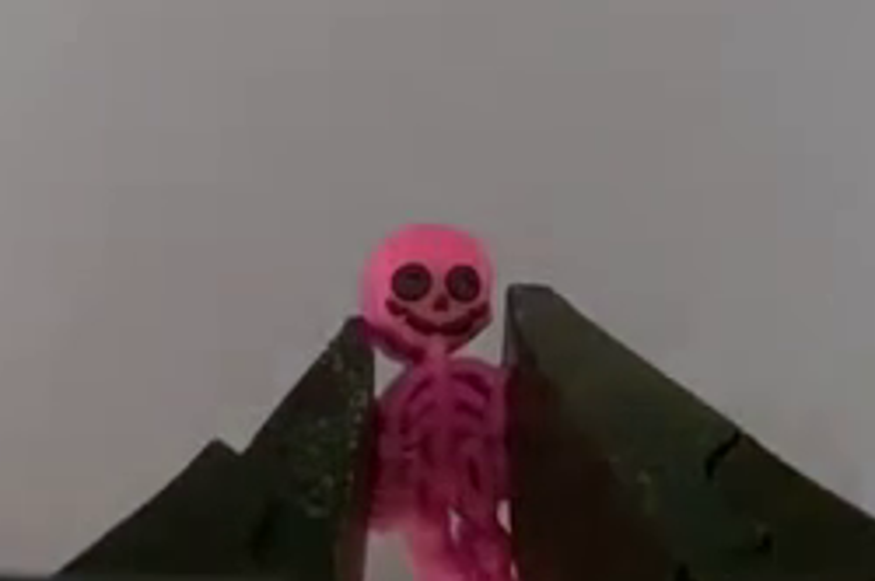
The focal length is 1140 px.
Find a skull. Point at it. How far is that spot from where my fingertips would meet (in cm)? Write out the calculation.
Where the fingertips would meet: at (388, 349), depth ≈ 11.0 cm
Skull: at (425, 285), depth ≈ 10.5 cm
Forward = object depth - fingertip depth = 10.5 - 11.0 = -0.5 cm
Right of the fingertips ≈ 0.3 cm
Down from the fingertips ≈ -0.7 cm
Distance = √(forward² + right² + down²) = √((-0.5)² + 0.3² + (-0.7)²) = 0.9 cm
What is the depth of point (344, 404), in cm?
8.1
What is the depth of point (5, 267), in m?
0.210
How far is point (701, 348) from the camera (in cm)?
21.4
